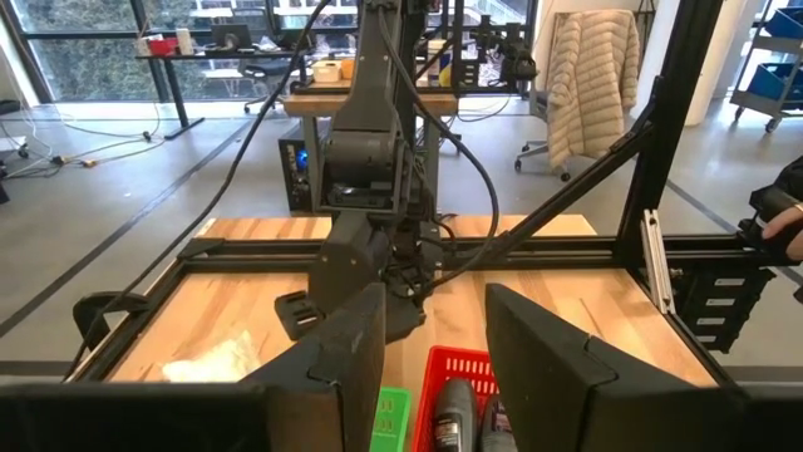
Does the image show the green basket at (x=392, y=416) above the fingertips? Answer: no
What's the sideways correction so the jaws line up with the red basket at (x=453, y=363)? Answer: right by 4.3cm
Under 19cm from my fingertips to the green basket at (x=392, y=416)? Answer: no
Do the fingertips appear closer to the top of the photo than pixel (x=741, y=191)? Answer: no
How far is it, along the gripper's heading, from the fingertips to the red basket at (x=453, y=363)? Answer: around 27.2cm
